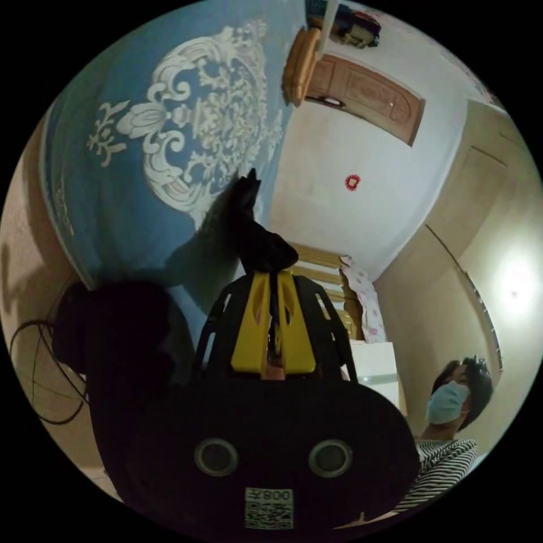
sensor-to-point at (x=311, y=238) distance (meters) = 2.98
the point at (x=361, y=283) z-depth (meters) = 2.70
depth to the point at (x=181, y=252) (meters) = 0.18
